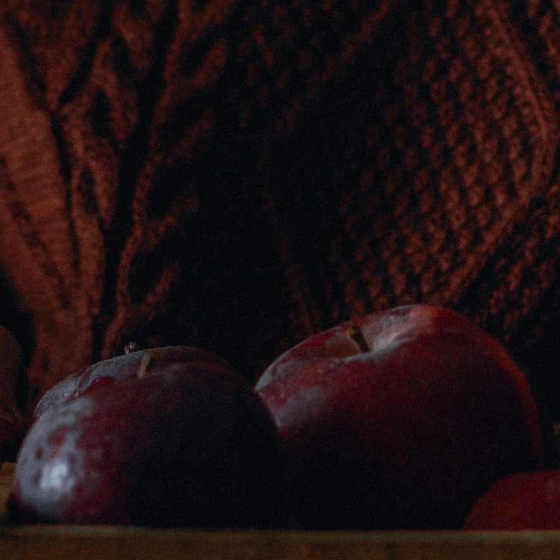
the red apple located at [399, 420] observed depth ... 46.4 centimeters
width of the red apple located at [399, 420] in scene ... 7.6 centimeters
